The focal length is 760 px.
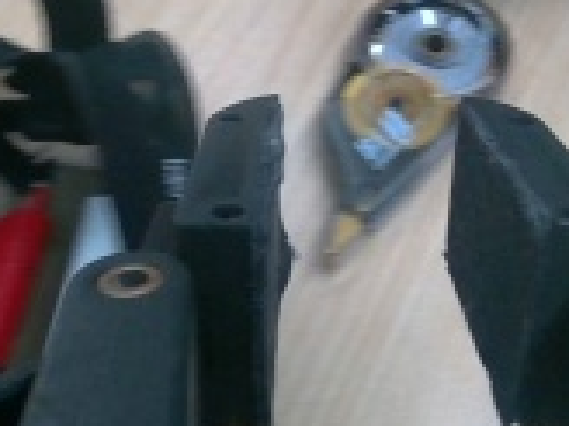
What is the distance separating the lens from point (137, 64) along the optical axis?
0.540 ft

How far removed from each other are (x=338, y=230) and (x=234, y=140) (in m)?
0.113

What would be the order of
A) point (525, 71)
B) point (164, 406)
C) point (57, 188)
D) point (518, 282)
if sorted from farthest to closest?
point (525, 71) → point (57, 188) → point (518, 282) → point (164, 406)

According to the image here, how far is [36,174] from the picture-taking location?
0.722 ft

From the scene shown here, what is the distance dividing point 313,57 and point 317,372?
10.6 cm

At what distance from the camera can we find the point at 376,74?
0.225 metres

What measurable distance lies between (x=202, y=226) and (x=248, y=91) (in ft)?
0.557

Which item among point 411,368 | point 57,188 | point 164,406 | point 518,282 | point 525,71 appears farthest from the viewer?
point 525,71

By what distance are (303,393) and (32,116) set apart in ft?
0.331

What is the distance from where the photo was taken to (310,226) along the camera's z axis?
0.216m

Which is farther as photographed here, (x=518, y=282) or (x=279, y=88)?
(x=279, y=88)

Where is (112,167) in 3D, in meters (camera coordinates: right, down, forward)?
(-0.029, -0.008, 0.127)

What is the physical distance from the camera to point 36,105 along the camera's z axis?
0.196m

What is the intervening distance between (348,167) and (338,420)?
0.219 ft

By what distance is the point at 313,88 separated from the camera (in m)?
0.241

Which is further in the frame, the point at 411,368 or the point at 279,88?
the point at 279,88

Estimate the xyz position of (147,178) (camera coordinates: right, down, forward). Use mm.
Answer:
(-24, -6, 136)

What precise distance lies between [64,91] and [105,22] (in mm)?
20

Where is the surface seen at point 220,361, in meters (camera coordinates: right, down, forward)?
(-0.007, 0.016, 0.082)

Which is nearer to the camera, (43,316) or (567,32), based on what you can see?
(43,316)

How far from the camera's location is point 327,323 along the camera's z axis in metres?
0.202

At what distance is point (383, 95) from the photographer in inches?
8.72

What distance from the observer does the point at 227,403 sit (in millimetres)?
84
